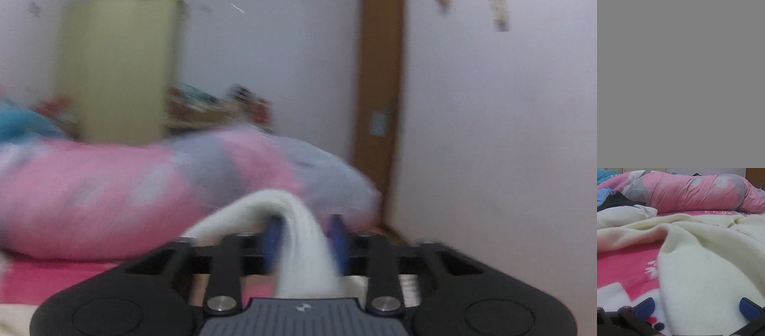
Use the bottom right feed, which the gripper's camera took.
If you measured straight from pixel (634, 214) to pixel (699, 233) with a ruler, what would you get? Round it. approx 21 cm
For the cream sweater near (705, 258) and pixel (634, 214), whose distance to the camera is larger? Farther: pixel (634, 214)
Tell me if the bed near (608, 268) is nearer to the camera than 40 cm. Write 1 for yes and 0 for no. 1
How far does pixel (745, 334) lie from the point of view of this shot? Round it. About 5 cm from the camera.
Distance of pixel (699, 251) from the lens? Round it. Estimated at 22 cm.
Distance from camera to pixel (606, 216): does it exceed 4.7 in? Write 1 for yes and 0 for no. 1
